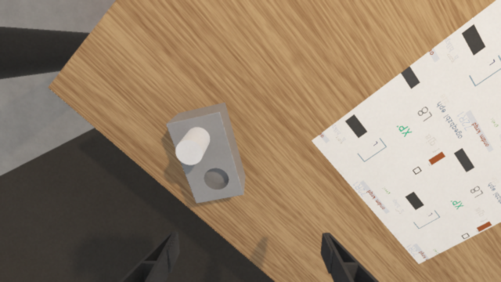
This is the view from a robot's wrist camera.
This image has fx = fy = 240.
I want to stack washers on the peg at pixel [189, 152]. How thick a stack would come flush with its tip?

About 0.028 meters.

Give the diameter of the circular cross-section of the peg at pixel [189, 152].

About 0.019 meters.

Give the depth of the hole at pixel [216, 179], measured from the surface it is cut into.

About 0.011 meters.

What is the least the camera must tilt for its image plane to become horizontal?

About 22 deg.

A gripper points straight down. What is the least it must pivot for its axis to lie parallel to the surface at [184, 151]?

About 90 deg.

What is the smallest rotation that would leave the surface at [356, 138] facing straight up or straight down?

About 0 deg.

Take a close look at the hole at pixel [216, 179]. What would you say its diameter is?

About 0.022 meters.

